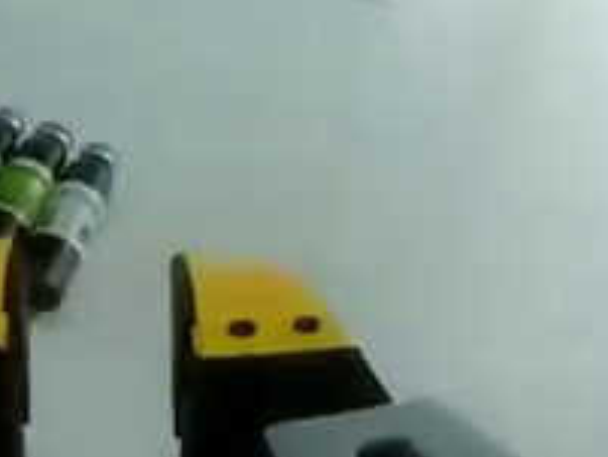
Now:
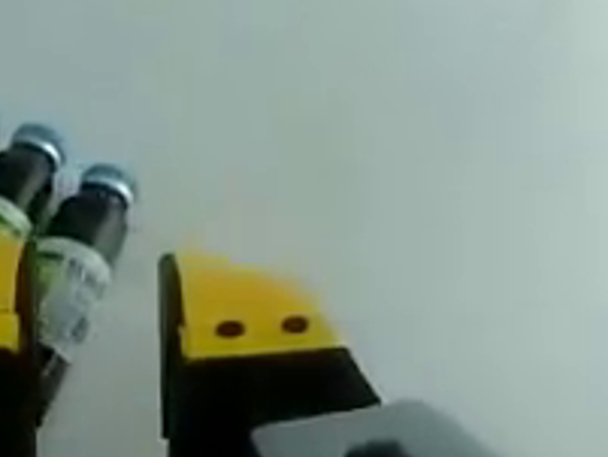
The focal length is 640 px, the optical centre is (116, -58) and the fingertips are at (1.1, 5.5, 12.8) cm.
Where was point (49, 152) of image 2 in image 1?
[63, 140]
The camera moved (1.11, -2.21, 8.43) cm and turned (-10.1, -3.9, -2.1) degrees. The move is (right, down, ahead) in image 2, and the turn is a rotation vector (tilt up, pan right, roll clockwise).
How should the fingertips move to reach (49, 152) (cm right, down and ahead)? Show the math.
Match in image 1: (63, 140)
Lens distortion: small
Corrected for the turn = (63, 140) rotated by (10.1, 3.9, 2.1) degrees = (103, 20)
Disparity in y = 20 - 152 = -132 px
Pixels from centre = 20 - (-58) = 78 px
Depth = (focal length × move down - pixels from centre × move ahead) / disparity = (640 × (-2.21) - 78 × 8.43) / (-132) = (-1414.4 - 657.54) / (-132) = -2071.94 / (-132) = 15.7 cm
Right of the camera ≈ -1.7 cm
Down from the camera ≈ 5.4 cm
From the fingertips = (right, down, depth) - fingertips = (-1.7, 5.4, 15.7) - (1.1, 5.5, 12.8) = (-2.8, -0.1, 2.9) cm
If I closed now, would that point be between the fingertips? no
